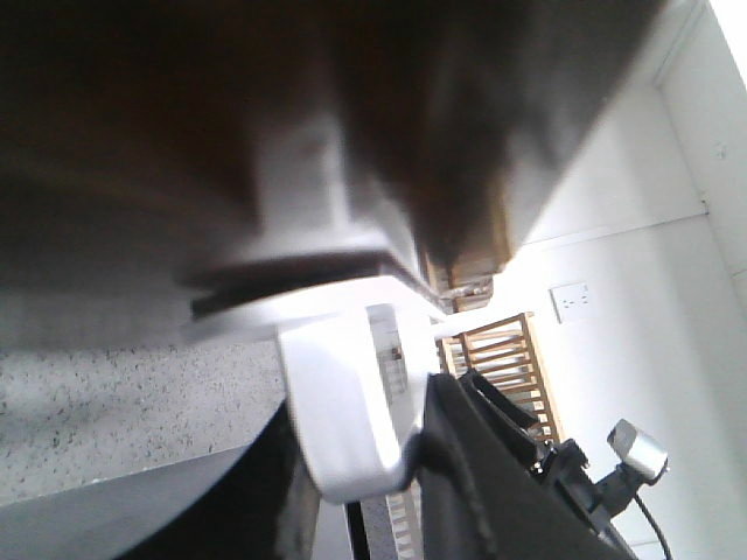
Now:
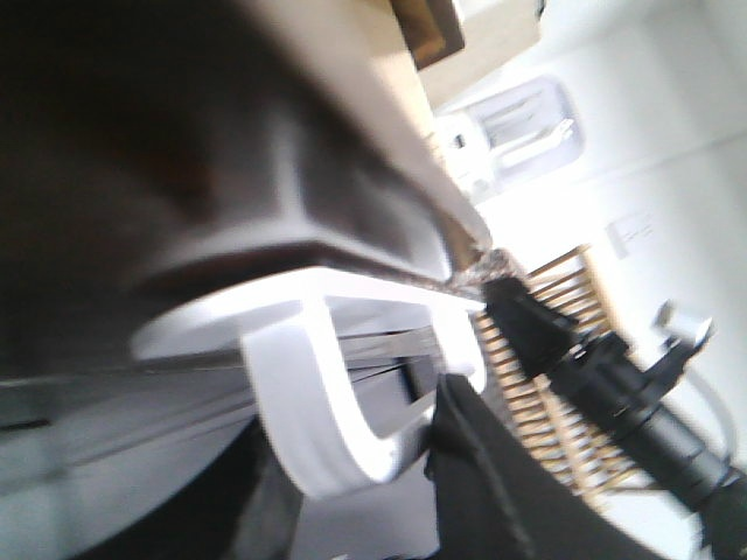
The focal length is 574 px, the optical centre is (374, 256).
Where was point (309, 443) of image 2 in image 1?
moved
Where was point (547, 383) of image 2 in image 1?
hidden
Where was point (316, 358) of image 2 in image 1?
moved
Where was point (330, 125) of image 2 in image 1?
moved
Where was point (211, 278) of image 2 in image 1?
moved
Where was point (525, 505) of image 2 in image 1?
on the gripper
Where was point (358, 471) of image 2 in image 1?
moved
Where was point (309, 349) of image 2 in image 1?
moved
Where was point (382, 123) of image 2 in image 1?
moved
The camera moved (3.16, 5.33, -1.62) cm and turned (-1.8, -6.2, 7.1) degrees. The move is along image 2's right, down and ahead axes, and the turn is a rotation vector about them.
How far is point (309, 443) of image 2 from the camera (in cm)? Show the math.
In image 1: it moved, so can't triangulate
Depth ≈ 7.7 cm
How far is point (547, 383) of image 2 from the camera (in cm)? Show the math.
In image 1: hidden, so can't triangulate
Depth ≈ 42.3 cm
